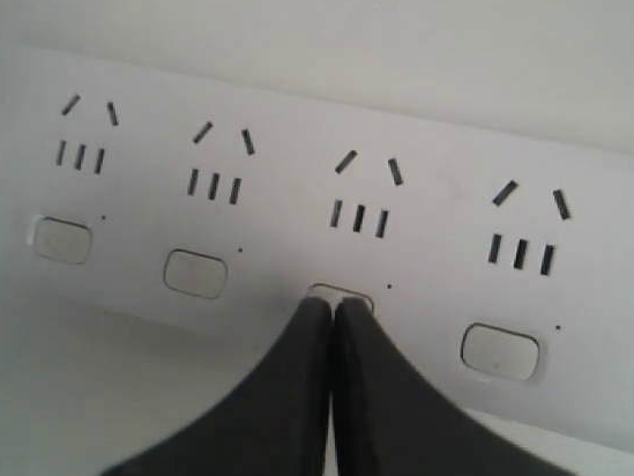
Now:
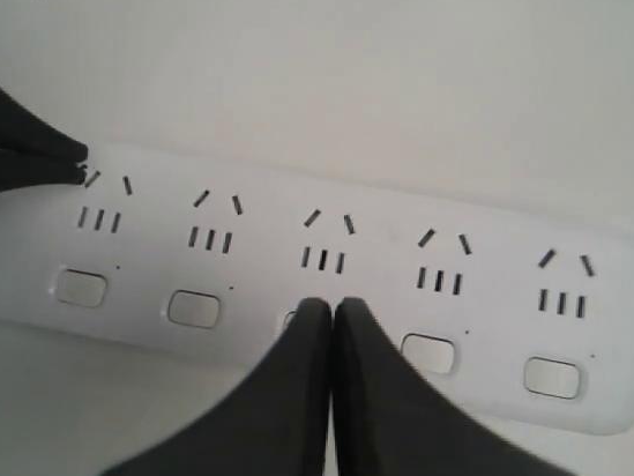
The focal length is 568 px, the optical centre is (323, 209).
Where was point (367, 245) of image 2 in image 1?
[420, 201]
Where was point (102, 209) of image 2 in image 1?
[83, 144]
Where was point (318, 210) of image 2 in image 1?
[353, 152]
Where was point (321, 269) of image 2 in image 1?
[356, 231]
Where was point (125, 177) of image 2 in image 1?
[109, 103]
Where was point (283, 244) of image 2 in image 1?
[307, 195]
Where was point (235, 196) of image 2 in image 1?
[245, 131]
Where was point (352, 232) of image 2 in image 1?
[400, 183]
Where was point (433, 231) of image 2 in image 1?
[515, 184]
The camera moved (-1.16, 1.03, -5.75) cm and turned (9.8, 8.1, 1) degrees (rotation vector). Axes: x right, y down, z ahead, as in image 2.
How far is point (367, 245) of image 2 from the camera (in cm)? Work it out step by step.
Match in image 1: (420, 201)
Lens distortion: small
Corrected for the turn = (420, 201) rotated by (-9.8, -8.1, -1) degrees = (340, 297)
Shift in y = 297 - 245 = 52 px
Pixels from centre = 297 - 209 = 88 px
Depth = (focal length · move down - pixels from centre · move ahead) / shift = (568 · 1.03 - 88 · (-5.75)) / 52 = (585.04 - (-506)) / 52 = 1091.04 / 52 = 21.0 cm
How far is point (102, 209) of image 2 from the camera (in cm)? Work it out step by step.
Match in image 1: (83, 144)
Lens distortion: small
Corrected for the turn = (83, 144) rotated by (-9.8, -8.1, -1) degrees = (-17, 246)
Shift in x = -17 - 102 = -119 px
Pixels from centre = -17 - 323 = -340 px
Depth = (focal length · move right - pixels from centre · move ahead) / shift = (568 · (-1.16) - (-340) · (-5.75)) / (-119) = (-658.88 - 1955) / (-119) = -2613.88 / (-119) = 22.0 cm
